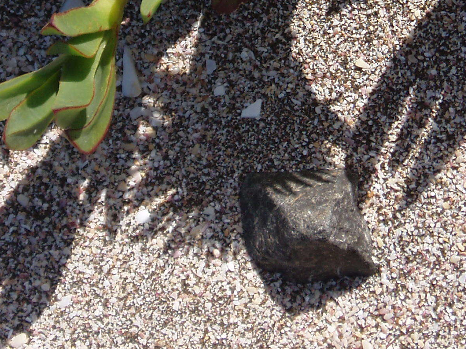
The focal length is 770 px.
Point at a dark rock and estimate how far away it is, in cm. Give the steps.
Location: (304, 225)
Endpoints: (240, 194), (375, 266)
Span in the image = sqrt((375 - 240)^2 + (266 - 194)^2) = 153 px
Real span ≈ 5.2 cm
Depth = focal length * real span / span in the image = 770 * 5.2 / 153 = 26.2 cm
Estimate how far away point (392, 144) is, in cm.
27.5
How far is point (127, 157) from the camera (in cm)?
28.0
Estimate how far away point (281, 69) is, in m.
0.28
